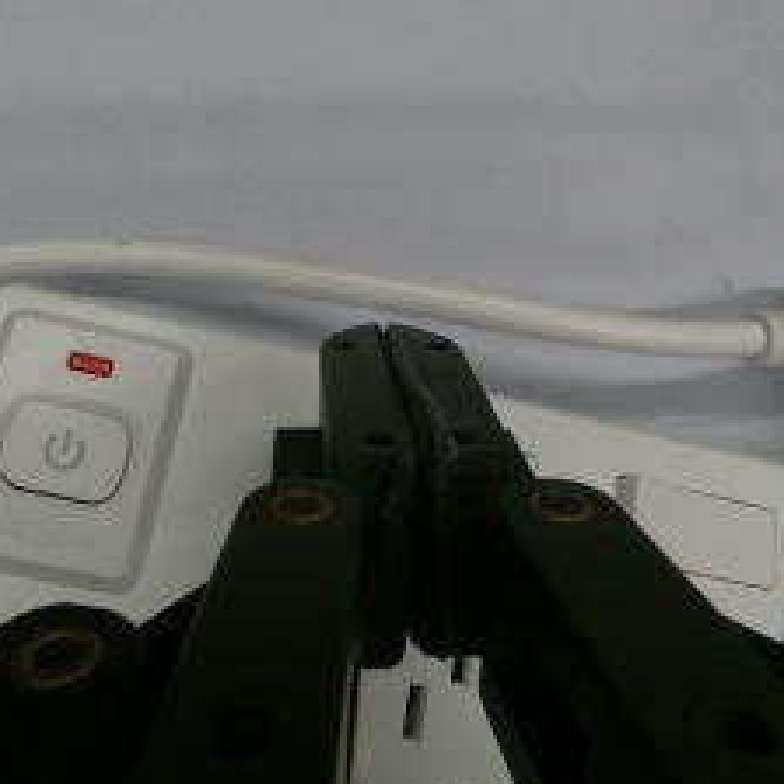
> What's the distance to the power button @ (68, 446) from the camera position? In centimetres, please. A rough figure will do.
Around 11 cm.
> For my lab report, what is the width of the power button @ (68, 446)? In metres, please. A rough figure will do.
Around 0.02 m.
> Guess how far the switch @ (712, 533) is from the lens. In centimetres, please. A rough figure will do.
Around 13 cm.
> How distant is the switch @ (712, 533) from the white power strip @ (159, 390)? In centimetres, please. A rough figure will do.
Around 9 cm.
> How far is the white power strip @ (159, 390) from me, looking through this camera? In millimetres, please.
Around 116 mm.
